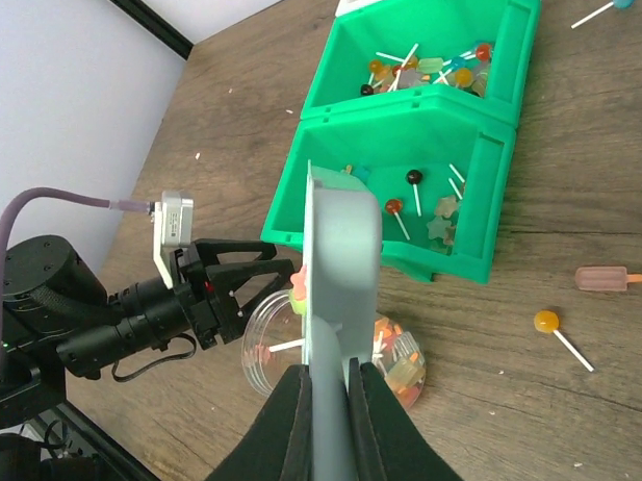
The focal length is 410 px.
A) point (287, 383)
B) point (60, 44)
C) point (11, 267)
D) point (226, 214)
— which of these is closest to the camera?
point (287, 383)

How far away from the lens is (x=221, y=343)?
459mm

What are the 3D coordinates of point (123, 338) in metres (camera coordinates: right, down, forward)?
(-0.162, 0.081, 0.332)

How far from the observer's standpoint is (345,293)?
0.398ft

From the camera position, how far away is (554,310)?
266mm

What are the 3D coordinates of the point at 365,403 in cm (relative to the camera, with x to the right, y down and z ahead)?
(0.8, 2.9, 7.1)

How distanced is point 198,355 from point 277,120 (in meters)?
0.32

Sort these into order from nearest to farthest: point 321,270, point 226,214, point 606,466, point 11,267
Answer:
point 321,270 → point 606,466 → point 11,267 → point 226,214

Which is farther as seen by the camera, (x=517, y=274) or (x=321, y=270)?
(x=517, y=274)

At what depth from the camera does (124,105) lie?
0.81 m

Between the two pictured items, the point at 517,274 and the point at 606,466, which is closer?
the point at 606,466

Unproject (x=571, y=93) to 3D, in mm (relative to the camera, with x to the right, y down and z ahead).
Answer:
(195, -115, 311)

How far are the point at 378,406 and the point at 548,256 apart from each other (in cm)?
25.8

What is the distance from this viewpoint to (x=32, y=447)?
1.456 ft

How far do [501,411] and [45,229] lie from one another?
762 mm

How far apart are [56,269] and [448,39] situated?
383mm

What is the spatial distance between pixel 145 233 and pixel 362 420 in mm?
678

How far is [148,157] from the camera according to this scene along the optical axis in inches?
30.79

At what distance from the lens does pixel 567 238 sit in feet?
0.91

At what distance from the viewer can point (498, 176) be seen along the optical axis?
0.29 metres

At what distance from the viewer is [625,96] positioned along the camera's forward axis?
0.937 feet

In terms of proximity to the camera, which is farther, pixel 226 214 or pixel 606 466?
pixel 226 214

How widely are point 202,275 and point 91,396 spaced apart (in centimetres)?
39.2
